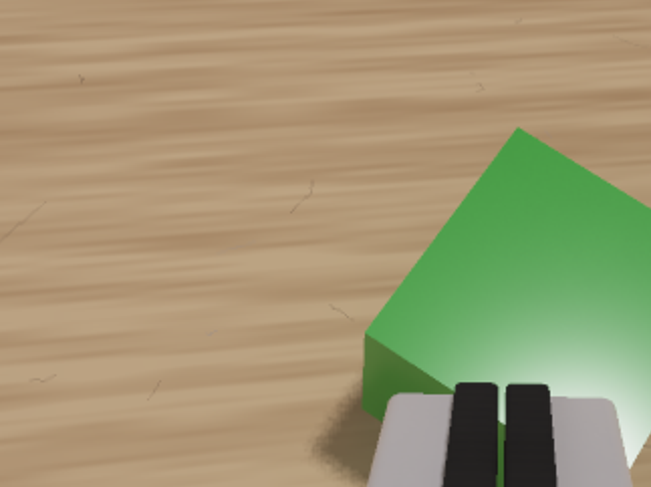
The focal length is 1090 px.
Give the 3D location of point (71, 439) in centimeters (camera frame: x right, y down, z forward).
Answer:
(-4.9, 3.8, 22.3)

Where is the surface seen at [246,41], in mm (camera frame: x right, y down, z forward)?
(-18, -47, 260)

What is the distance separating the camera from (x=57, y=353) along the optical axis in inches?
9.08

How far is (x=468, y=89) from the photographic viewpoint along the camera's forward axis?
0.254 metres

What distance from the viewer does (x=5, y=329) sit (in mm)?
233

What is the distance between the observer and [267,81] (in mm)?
255

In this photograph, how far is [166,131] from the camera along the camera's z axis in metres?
0.251

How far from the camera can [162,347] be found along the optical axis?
0.756 ft

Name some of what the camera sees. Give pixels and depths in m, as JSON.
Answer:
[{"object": "cube", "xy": [551, 296], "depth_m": 0.182}]

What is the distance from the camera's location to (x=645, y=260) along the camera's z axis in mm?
184

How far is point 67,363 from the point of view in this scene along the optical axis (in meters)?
0.230
